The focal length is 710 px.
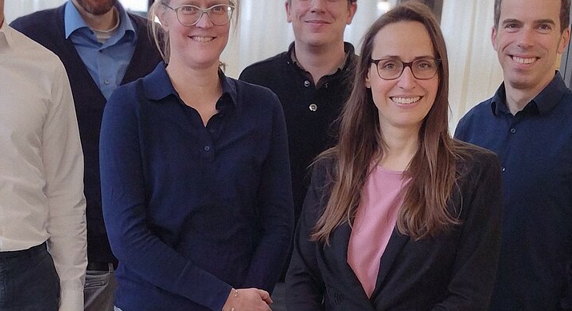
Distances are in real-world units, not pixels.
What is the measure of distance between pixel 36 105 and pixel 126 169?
0.28 metres

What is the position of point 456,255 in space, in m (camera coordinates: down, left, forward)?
(0.20, -0.35, 1.48)

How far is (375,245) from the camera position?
1505mm

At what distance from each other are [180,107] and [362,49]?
0.42 metres

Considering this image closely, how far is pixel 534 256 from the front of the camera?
1699 mm

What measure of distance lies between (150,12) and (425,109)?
0.68 metres

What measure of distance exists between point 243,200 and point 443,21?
4.34 meters

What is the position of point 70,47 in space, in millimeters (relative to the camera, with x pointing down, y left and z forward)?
(-302, 603, 1943)

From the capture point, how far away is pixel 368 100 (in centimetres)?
159

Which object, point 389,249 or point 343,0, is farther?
point 343,0

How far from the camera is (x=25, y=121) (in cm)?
158

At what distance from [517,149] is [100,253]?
1.13 metres

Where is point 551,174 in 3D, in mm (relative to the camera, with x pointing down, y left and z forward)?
(44, -610, 1680)

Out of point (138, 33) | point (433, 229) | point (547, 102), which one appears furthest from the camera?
point (138, 33)

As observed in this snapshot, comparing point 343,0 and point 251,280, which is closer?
point 251,280

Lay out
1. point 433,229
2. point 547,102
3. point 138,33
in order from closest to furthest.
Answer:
point 433,229 → point 547,102 → point 138,33

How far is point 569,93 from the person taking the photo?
1.75 metres

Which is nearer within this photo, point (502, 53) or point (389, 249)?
point (389, 249)

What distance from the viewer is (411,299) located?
1465mm

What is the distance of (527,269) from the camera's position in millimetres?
1707

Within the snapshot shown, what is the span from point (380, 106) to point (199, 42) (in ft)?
1.37

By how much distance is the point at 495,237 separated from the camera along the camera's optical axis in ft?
4.87

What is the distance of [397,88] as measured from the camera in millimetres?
1498
